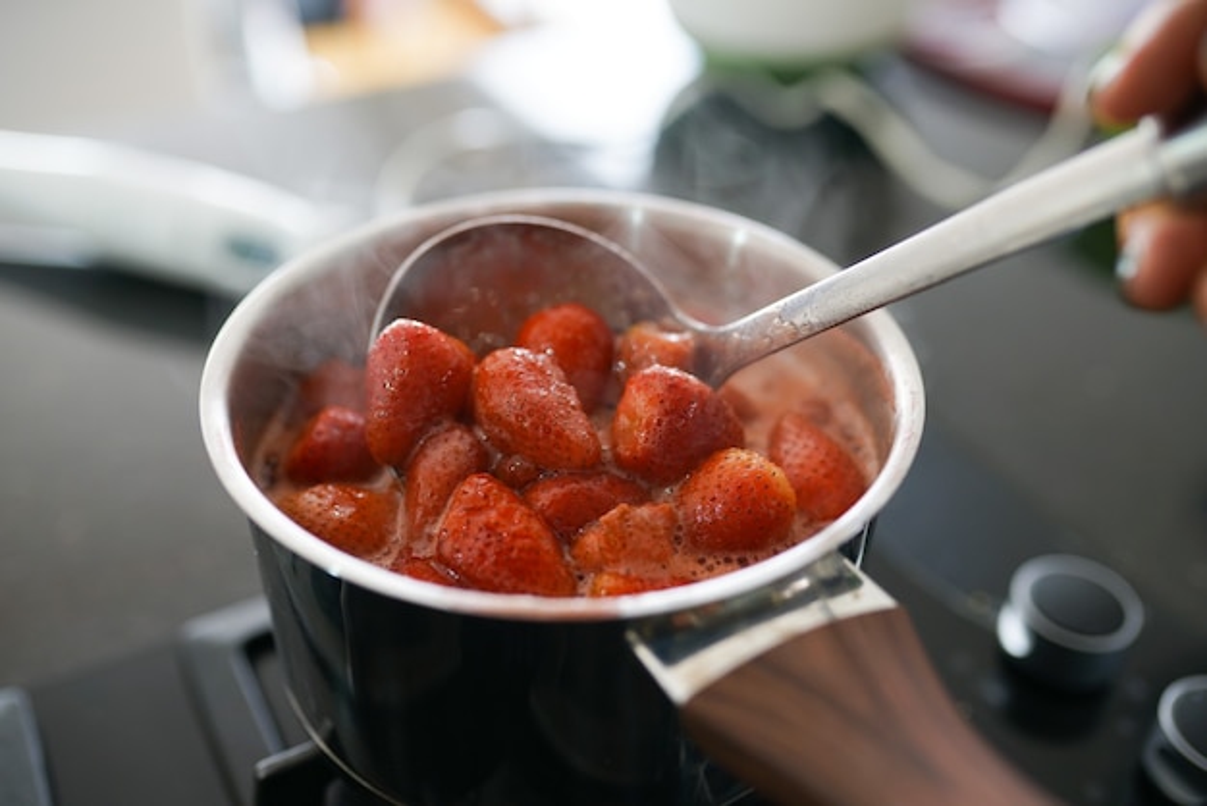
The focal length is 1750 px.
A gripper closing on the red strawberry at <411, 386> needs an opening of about 0.022 metres.
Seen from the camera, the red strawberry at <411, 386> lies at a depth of 0.374 metres.
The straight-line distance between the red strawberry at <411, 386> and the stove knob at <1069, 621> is 0.171 metres.
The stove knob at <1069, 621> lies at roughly 0.424 metres from the camera.
